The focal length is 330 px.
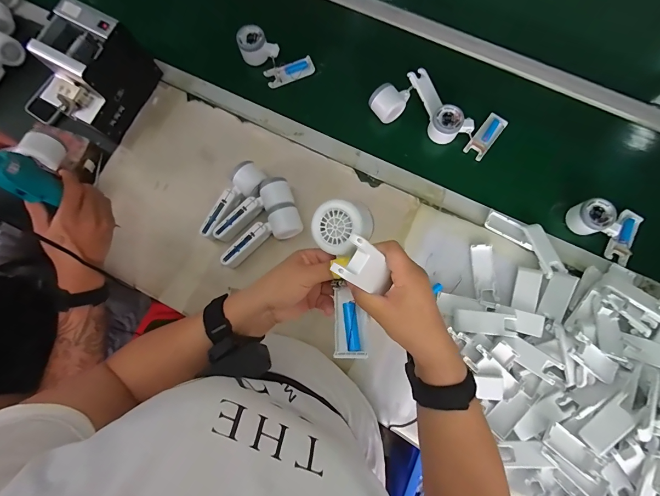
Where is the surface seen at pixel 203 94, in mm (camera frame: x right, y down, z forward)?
(-266, -323, 693)

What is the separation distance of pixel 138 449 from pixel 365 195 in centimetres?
52.5

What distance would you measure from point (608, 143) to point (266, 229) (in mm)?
758

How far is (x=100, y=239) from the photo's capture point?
510 millimetres

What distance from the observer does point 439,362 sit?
0.312 metres

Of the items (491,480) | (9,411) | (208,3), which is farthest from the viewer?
(208,3)

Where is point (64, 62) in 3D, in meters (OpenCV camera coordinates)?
(-0.459, -0.320, 0.572)

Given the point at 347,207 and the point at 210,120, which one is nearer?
the point at 347,207

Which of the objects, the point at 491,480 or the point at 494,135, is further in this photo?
the point at 494,135

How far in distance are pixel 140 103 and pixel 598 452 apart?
1011 millimetres

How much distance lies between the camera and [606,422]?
502 millimetres

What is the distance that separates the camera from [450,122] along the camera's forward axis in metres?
0.628

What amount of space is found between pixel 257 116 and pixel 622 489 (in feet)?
2.937

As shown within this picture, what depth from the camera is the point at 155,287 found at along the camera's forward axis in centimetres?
63.1

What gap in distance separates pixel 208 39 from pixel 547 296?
1.078 metres

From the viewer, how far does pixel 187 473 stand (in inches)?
7.95

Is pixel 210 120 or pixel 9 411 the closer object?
pixel 9 411

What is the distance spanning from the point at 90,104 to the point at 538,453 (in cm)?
97.5

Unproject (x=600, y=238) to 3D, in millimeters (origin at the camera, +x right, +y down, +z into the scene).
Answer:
(499, -18, 609)

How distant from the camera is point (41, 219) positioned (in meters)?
0.456

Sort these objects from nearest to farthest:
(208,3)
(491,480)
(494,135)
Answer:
(491,480) < (494,135) < (208,3)

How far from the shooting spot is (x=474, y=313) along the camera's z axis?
1.897ft

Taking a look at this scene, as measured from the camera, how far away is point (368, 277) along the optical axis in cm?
31.4
